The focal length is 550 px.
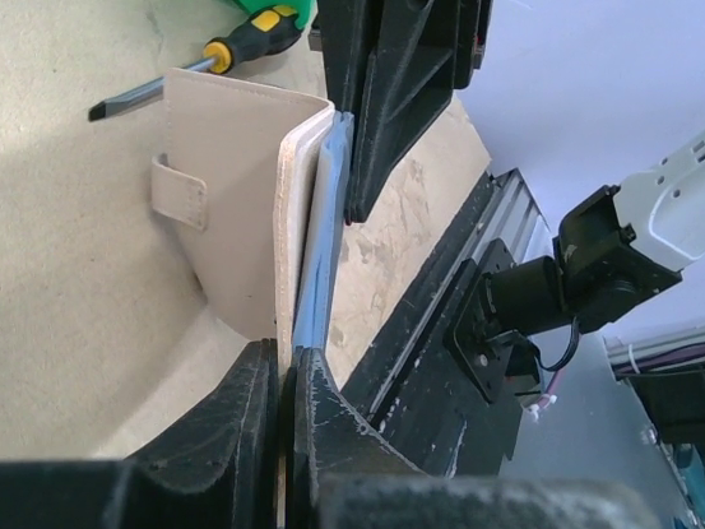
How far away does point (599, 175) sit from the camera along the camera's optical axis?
2.347 ft

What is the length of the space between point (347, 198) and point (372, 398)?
171 millimetres

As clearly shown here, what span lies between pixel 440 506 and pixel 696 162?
415mm

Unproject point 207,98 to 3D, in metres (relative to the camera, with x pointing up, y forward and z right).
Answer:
(0.063, 0.206, -0.056)

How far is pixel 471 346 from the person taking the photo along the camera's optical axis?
446 mm

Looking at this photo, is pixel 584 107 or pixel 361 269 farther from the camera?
pixel 584 107

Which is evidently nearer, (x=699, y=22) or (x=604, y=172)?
(x=699, y=22)

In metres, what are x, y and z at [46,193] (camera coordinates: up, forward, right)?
(0.029, 0.216, -0.125)

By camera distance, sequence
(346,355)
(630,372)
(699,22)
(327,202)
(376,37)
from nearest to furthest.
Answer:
(327,202) → (376,37) → (346,355) → (699,22) → (630,372)

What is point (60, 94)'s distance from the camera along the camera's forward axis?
0.776ft

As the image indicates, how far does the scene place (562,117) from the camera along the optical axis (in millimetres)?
699

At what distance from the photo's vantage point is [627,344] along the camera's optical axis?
79.2cm

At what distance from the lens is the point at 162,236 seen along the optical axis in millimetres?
255

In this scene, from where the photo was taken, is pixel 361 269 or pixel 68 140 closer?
pixel 68 140

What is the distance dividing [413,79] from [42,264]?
16.2 centimetres

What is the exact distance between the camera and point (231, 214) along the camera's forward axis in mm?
224

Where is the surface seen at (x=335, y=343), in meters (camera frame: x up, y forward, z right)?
(-0.048, 0.333, -0.011)

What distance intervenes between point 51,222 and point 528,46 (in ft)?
2.027

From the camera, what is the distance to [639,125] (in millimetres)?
669

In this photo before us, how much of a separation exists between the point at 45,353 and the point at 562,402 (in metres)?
0.521

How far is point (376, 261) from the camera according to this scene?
0.403m

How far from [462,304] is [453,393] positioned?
87mm

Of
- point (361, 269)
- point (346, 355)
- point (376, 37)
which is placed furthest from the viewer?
point (361, 269)
